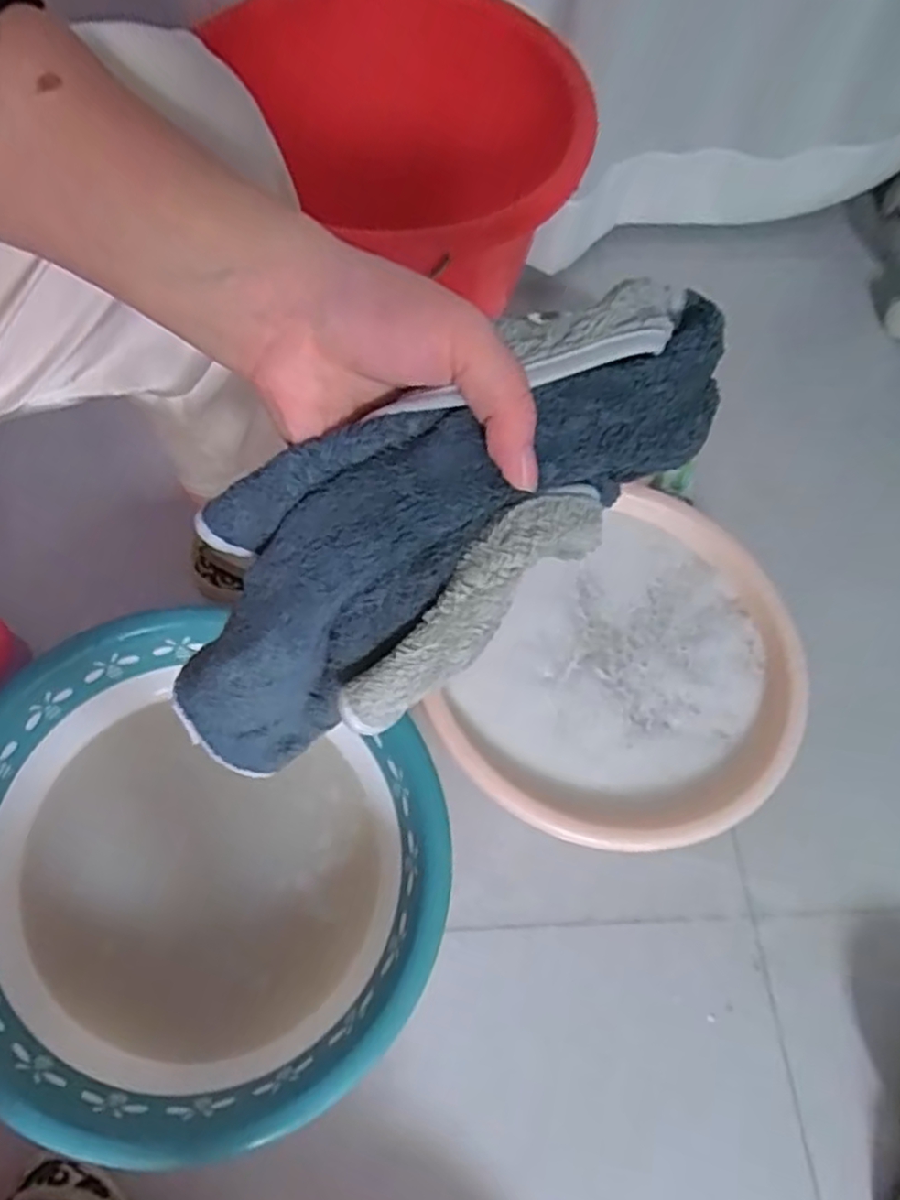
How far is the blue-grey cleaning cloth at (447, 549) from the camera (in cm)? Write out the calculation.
Edges: (174, 698), (724, 330)
Actual size ≈ 28.8 cm
Apparent size = √((724 - 174)² + (698 - 330)²) = 662 px
Focal length ≈ 730 px
Distance = focal length · actual size / apparent size = 730 · 28.8 / 662 = 31.8 cm
